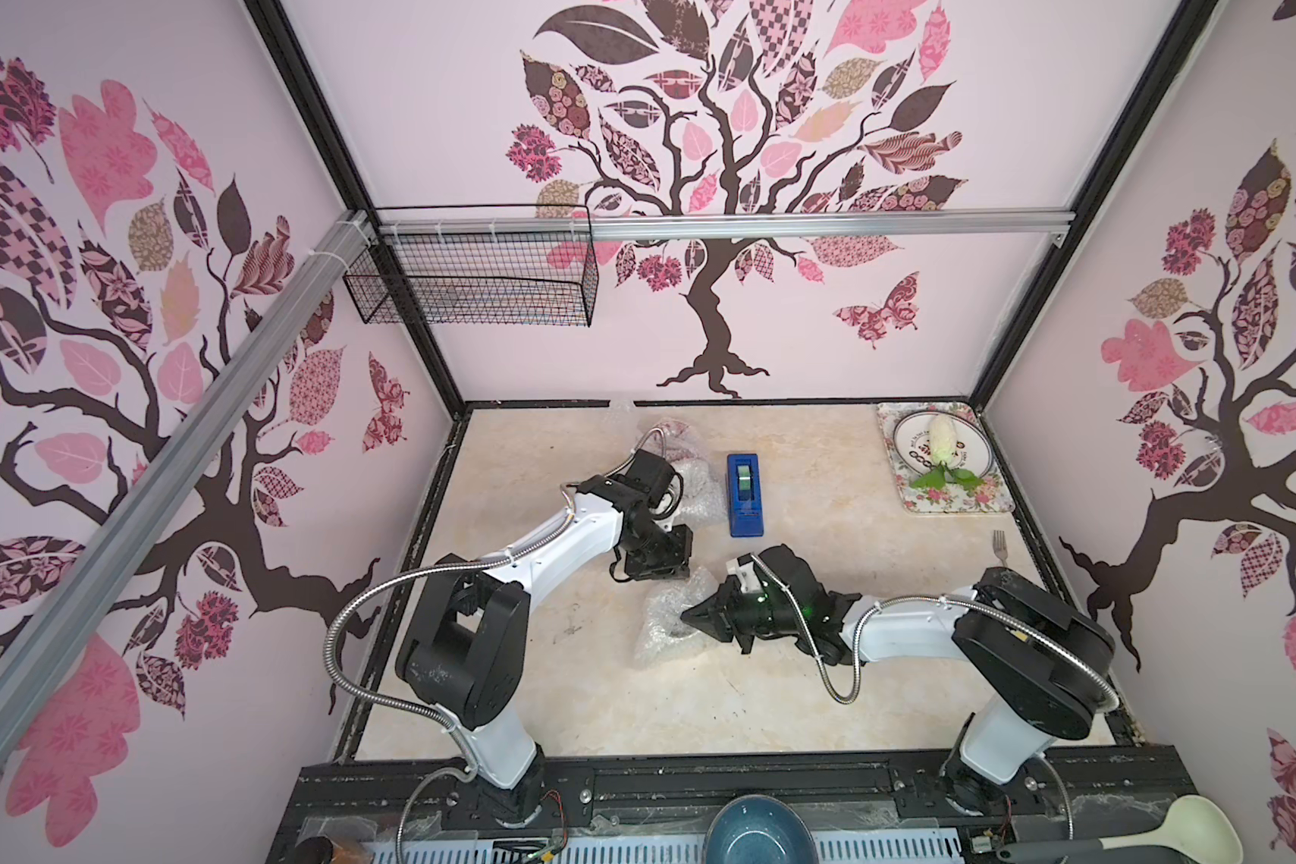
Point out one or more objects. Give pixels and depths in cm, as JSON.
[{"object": "blue tape dispenser", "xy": [746, 500], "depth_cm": 100.1}, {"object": "white decorated plate", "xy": [974, 450], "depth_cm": 113.1}, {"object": "white green toy vegetable", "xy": [942, 428], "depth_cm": 112.6}, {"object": "floral placemat", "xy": [946, 461], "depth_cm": 108.7}]
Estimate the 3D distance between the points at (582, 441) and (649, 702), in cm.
54.5
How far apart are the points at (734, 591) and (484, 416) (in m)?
0.752
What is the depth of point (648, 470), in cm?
73.5
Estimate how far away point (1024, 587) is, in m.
0.505
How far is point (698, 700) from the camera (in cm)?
83.7
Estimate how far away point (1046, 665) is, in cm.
46.4
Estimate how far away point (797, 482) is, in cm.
109.9
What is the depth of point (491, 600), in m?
0.463
